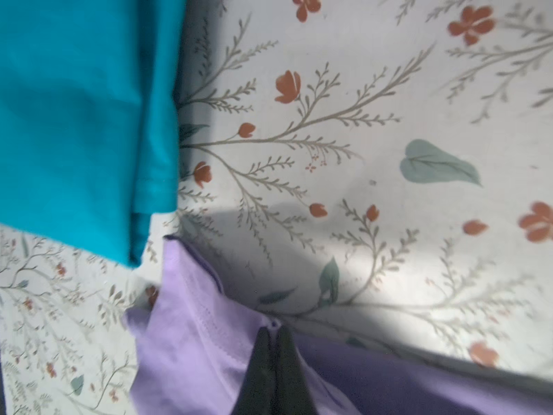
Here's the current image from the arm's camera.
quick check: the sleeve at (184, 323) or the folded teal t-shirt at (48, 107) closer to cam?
folded teal t-shirt
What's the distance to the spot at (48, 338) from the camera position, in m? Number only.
0.257
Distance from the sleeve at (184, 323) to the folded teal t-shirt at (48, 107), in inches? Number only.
5.5
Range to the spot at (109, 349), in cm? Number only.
21.6
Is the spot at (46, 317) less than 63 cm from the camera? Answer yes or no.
yes
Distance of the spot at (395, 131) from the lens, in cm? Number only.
11.1
